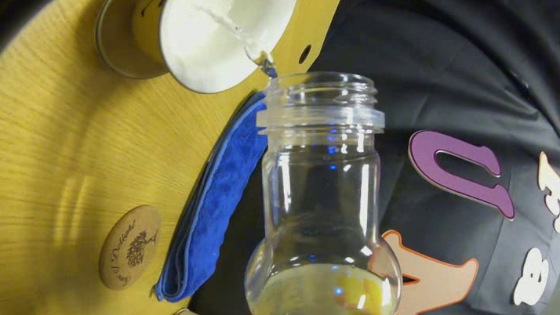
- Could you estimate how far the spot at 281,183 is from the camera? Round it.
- 8 cm
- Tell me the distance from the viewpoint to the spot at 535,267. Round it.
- 40 cm
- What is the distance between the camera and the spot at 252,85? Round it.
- 37 cm
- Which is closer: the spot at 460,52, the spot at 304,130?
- The spot at 304,130
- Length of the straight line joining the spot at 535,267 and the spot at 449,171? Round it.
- 53 cm
